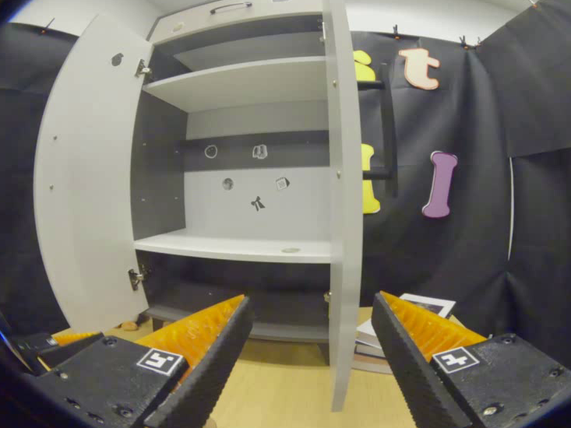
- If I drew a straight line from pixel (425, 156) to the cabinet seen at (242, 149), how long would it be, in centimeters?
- 68.0 cm.
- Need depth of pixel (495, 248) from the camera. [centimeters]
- 77.6 cm.
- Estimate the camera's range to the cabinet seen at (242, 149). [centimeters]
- 72.2 cm.
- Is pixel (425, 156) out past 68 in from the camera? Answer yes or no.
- No.
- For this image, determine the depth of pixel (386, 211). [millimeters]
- 870 mm.
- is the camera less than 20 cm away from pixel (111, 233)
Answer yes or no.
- No.
